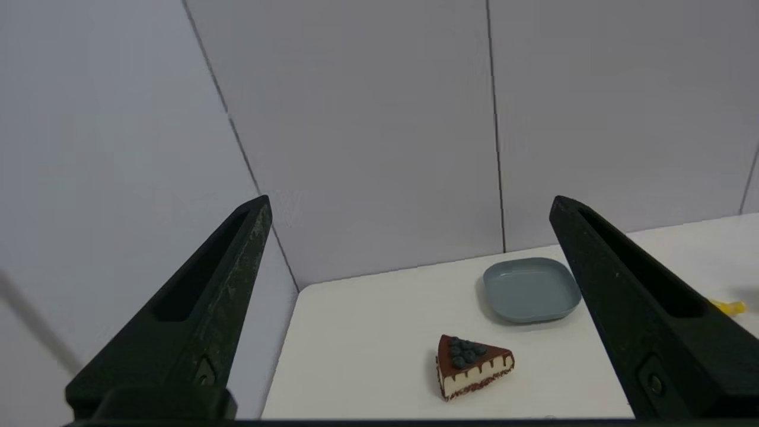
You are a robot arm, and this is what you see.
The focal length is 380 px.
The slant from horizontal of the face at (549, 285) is 8°.
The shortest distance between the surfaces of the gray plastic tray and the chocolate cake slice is 8.8cm.
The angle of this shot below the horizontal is 27°.
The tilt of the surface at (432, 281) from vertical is 90°.
